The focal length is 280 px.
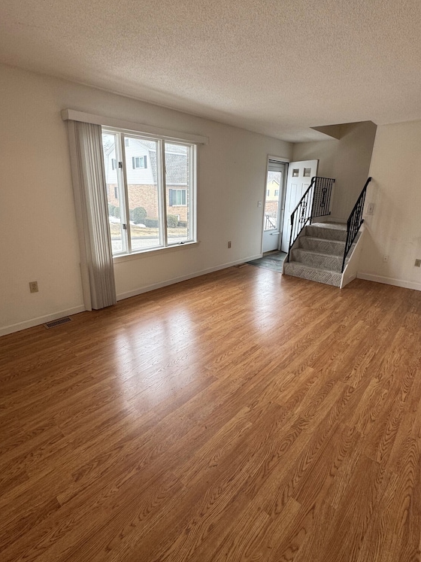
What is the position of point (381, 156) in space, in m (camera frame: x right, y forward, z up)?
(2.81, 4.46, 2.06)

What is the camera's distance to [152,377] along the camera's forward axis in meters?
2.37

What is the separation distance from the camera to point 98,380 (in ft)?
7.61

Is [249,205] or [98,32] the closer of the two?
[98,32]

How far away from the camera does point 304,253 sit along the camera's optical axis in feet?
16.7

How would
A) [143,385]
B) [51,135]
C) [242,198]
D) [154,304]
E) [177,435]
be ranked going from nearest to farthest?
[177,435] → [143,385] → [51,135] → [154,304] → [242,198]

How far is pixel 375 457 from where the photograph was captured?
5.58 ft

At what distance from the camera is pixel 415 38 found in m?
1.83

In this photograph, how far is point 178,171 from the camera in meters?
4.23

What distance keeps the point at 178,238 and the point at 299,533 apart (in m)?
3.83

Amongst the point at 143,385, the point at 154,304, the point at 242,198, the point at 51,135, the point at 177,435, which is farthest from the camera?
the point at 242,198

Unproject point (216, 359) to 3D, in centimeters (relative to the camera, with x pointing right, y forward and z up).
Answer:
(6, 262, -72)

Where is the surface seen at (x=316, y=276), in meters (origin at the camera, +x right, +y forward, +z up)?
(1.80, 4.74, 0.09)

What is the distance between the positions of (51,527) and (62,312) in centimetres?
240

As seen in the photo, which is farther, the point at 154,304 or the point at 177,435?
the point at 154,304

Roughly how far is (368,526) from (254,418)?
776 millimetres

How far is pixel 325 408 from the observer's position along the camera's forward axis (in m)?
2.07

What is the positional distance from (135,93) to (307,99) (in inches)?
80.6

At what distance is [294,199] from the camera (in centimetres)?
645

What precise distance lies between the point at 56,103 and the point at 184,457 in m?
3.40

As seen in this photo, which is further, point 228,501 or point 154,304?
point 154,304

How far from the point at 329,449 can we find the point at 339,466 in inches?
4.4

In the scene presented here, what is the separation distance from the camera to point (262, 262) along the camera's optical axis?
594cm
